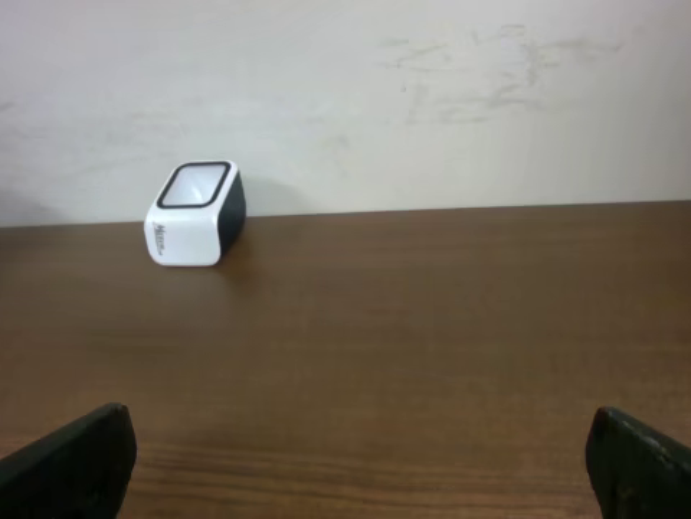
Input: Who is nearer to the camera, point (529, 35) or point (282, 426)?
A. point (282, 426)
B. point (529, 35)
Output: A
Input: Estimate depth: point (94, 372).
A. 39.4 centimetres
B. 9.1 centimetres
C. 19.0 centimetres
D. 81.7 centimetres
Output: A
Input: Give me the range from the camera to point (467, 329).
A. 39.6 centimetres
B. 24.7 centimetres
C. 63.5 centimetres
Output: A
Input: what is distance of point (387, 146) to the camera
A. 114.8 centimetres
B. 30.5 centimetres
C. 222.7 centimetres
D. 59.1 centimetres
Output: D
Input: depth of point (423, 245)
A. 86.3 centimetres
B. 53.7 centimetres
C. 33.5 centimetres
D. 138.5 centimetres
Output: B
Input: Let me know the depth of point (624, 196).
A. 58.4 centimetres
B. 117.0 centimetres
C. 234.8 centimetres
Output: A
